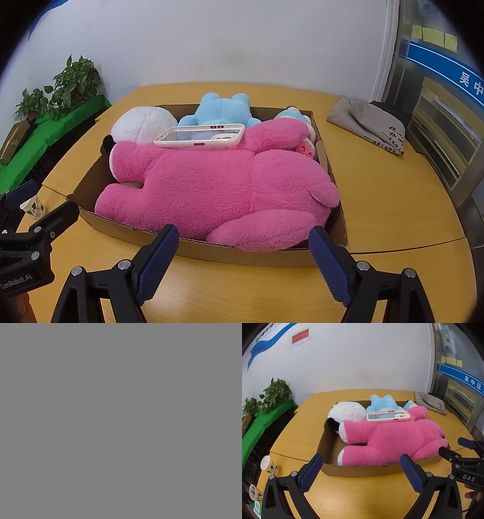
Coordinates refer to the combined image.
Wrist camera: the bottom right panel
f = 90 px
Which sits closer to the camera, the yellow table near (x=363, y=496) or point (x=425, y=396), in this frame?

yellow table near (x=363, y=496)

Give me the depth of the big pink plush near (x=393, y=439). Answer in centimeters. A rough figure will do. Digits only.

24

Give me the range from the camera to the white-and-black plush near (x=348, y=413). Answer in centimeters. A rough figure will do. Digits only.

31

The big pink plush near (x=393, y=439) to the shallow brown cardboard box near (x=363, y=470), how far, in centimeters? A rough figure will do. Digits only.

11

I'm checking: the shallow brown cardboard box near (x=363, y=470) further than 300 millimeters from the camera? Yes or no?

no

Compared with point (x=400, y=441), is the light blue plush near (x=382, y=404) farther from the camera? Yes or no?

yes

